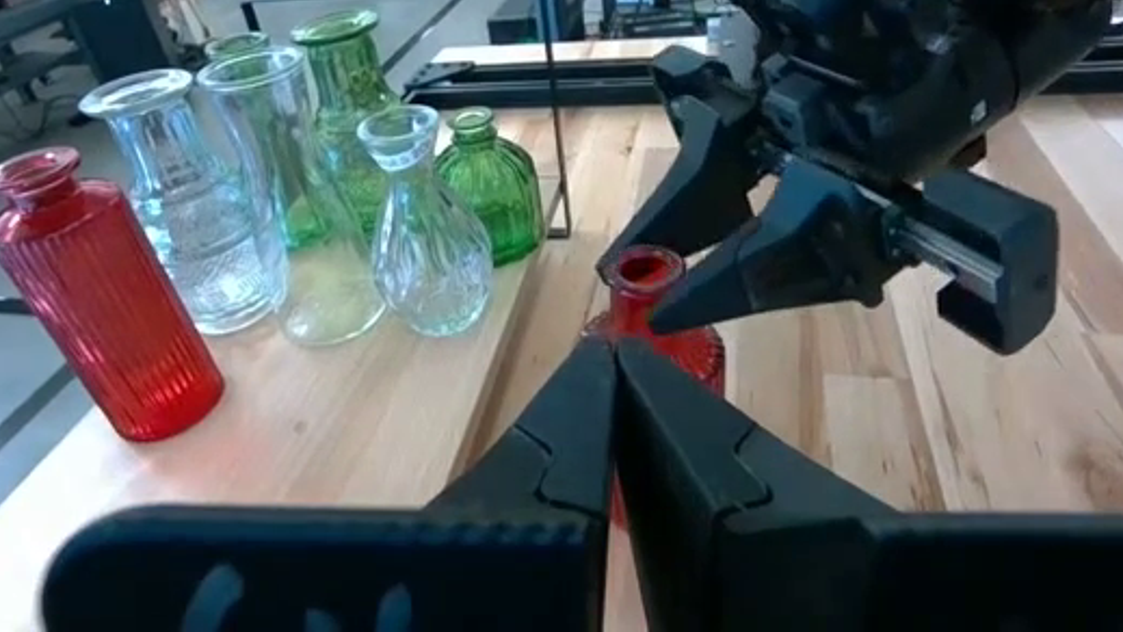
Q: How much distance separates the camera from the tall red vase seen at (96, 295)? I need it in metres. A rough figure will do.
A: Around 0.29 m.
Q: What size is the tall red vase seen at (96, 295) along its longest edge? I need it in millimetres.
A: Around 136 mm.
